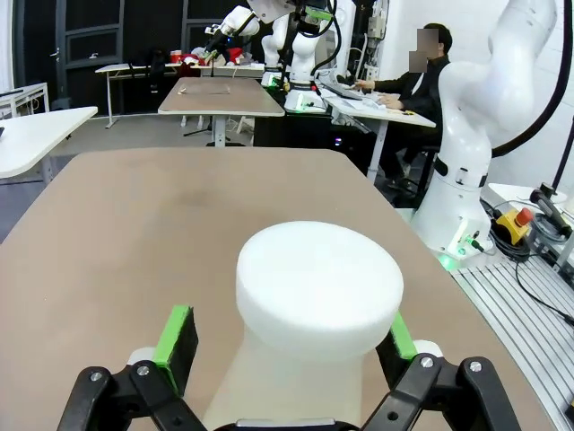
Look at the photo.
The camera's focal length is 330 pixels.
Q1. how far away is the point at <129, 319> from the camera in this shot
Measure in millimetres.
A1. Roughly 269 mm.

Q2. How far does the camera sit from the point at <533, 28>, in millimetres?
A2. Approximately 390 mm.

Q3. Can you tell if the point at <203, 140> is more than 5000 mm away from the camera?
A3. No

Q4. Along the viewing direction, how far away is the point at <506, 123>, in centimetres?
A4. Its depth is about 44.3 cm.

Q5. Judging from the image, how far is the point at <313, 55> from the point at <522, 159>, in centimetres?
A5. I'd say 184.2 cm.

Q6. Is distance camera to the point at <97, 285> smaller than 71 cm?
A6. Yes

